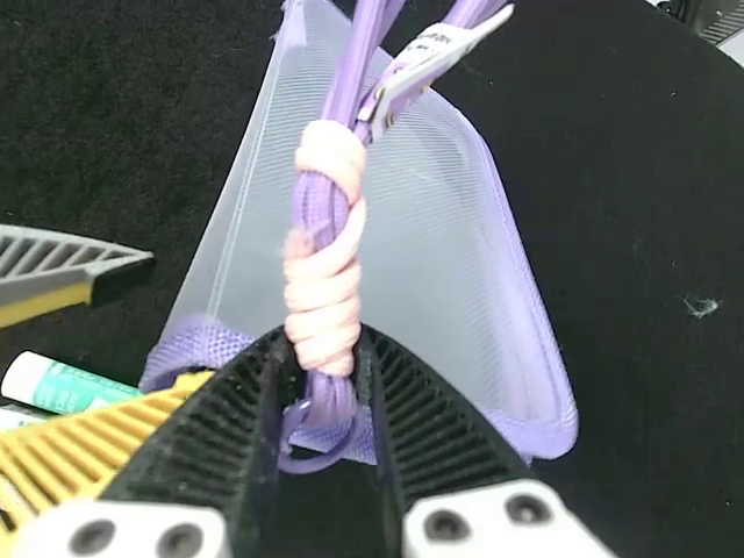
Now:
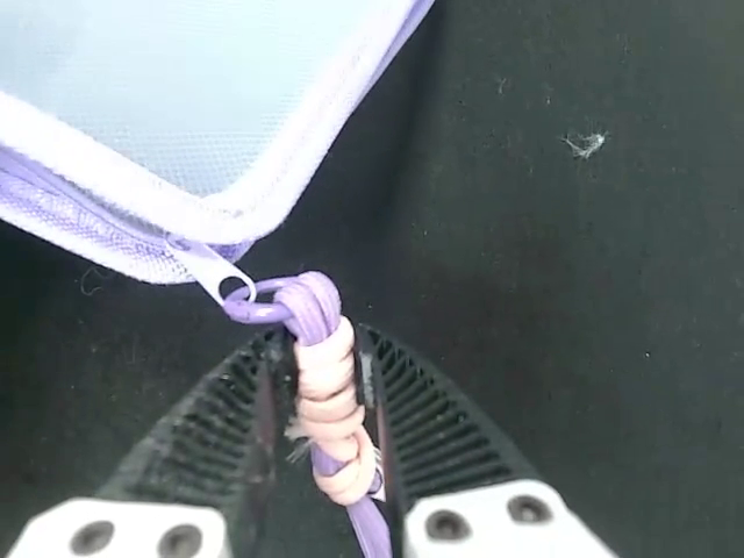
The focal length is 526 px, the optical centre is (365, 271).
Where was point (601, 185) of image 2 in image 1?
[708, 344]
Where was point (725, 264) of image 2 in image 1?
out of view
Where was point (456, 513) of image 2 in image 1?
on the gripper
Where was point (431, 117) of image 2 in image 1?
[575, 259]
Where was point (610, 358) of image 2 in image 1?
[690, 496]
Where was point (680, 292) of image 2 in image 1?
out of view
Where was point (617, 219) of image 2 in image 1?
[717, 376]
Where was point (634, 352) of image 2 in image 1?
[711, 495]
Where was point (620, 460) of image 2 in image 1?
out of view
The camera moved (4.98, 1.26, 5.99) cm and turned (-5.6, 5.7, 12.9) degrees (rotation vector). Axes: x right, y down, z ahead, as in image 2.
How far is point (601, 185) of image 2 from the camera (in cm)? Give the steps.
Same point in image 1: (708, 344)
Lens distortion: small
With the camera's turn undone = (708, 344) rotated by (5.6, -5.7, -12.9) degrees = (639, 222)
Shift in x = 639 - 601 = 38 px
Pixels from centre = 639 - 365 = 274 px
Depth = (focal length · move right - pixels from centre · move ahead) / shift = (526 · 4.98 - 274 · 5.99) / 38 = (2619.48 - 1641.26) / 38 = 978.22 / 38 = 25.7 cm
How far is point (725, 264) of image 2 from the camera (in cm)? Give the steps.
Same point in image 1: out of view, so can't triangulate
Estimated depth ≈ 27.7 cm
